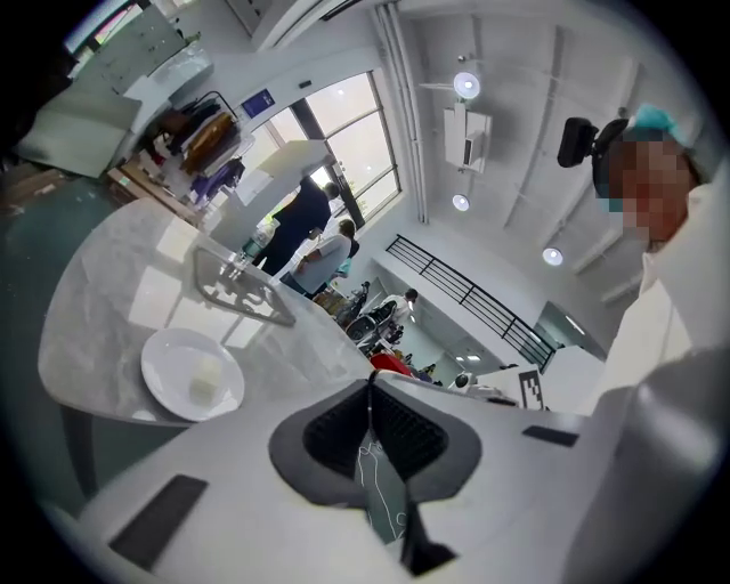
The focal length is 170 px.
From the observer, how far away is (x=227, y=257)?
53.1cm

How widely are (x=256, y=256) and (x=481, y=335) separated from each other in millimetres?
5037

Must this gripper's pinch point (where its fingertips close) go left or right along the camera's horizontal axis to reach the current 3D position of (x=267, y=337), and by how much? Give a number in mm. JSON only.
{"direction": "left", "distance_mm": 270}

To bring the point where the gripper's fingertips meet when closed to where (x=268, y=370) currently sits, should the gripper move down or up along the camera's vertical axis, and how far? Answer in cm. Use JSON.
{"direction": "down", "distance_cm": 10.8}

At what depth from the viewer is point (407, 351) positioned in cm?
749.2

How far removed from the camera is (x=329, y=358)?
613 millimetres

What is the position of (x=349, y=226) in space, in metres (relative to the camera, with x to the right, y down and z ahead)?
(-0.220, -0.825, 2.031)

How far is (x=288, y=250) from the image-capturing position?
1550 millimetres

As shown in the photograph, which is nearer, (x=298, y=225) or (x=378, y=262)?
(x=298, y=225)

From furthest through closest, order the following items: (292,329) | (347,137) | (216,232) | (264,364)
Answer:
(347,137)
(216,232)
(292,329)
(264,364)

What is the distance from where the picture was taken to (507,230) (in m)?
4.74

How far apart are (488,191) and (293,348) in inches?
244.68

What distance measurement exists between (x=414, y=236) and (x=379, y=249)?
1.38 metres

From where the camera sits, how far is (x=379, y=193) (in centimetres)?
477.5

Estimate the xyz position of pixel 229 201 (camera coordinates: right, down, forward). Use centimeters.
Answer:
(-174.8, -116.9, 168.3)

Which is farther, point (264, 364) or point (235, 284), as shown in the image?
point (235, 284)

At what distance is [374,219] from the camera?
191.67 inches

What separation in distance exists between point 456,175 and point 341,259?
524.1cm

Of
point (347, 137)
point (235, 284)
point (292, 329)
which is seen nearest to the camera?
point (235, 284)

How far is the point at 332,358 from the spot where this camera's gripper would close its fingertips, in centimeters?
58.3

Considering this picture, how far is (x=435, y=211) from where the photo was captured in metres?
5.96

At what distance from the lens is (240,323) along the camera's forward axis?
350 millimetres

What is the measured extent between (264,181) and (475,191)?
18.971 feet

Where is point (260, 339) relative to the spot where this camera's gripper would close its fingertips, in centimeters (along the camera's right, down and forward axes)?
(-26.9, 6.0, 26.3)

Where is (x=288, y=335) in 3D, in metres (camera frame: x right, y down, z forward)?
(-0.250, 0.135, 0.505)

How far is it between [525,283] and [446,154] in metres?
4.33

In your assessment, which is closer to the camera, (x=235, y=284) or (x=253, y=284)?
(x=235, y=284)
